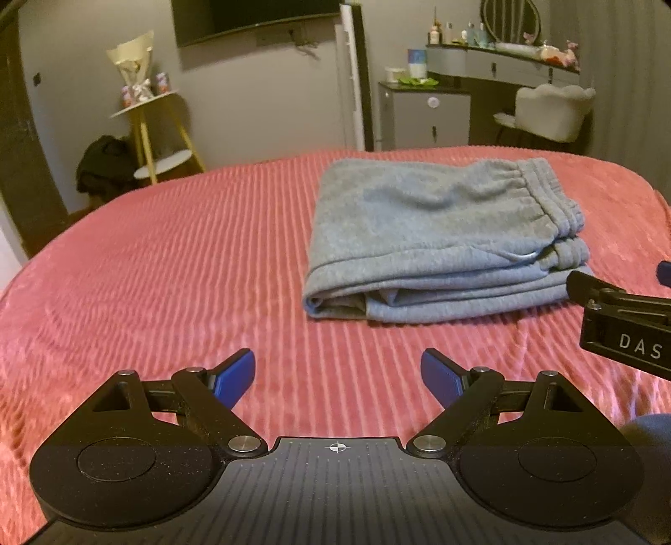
Is the gap between the camera and the pink ribbed bedspread at pixel (168, 260) smaller than 79 centimetres? Write 1 for yes and 0 for no.
Answer:
1
What's the range from the camera to the surface at (406, 145)? A rough figure will do. Don't use digits.
Answer:
One hundred forty-six centimetres
Please report the distance between the lens and the surface at (235, 335). A rough figure will do. Don't use digits.
Answer:
Twenty-seven centimetres
